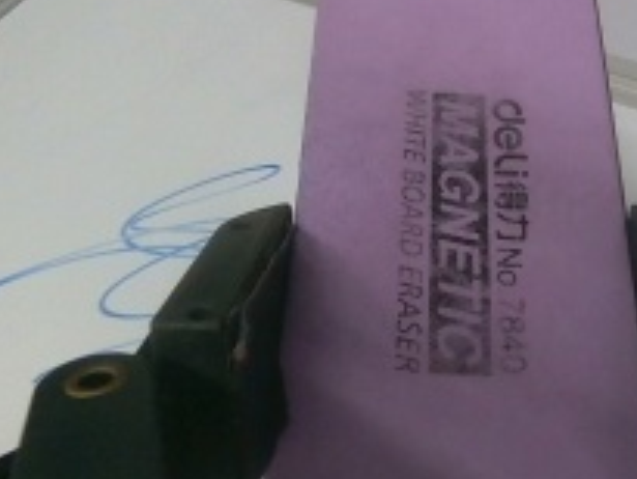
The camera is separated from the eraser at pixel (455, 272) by 3.5 in.
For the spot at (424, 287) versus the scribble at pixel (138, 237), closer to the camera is the spot at (424, 287).
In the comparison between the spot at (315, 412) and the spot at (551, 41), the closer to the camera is the spot at (315, 412).
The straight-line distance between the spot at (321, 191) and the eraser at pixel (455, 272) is 0.9 in.
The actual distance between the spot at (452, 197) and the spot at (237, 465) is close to 1.8 in.
